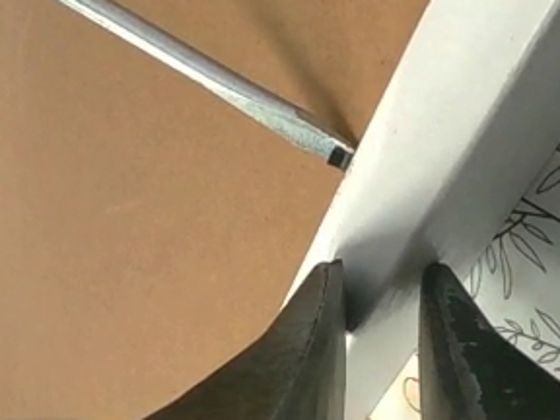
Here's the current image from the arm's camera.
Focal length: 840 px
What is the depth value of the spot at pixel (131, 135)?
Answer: 22.8cm
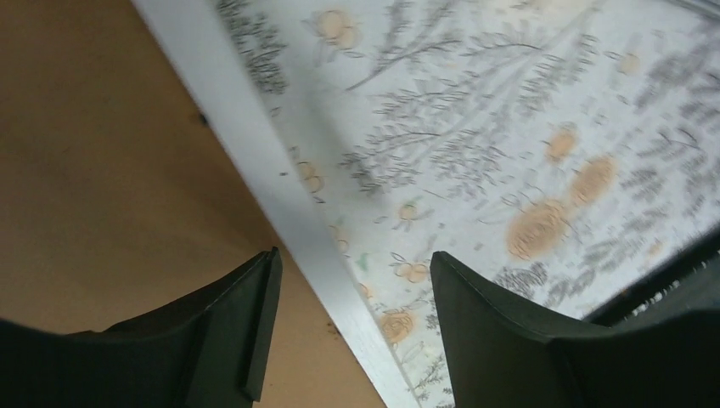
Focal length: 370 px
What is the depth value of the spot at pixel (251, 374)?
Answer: 11.4cm
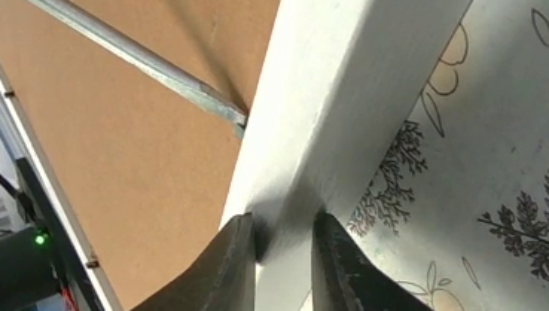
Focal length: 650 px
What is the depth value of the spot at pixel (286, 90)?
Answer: 11.8cm
